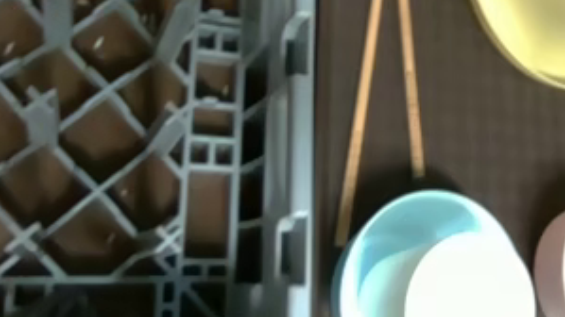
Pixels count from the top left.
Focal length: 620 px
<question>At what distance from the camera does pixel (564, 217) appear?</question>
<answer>414 mm.</answer>
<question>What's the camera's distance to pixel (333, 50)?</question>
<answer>400 mm.</answer>
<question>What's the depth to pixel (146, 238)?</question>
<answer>335 mm.</answer>
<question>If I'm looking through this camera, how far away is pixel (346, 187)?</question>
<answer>382 mm.</answer>
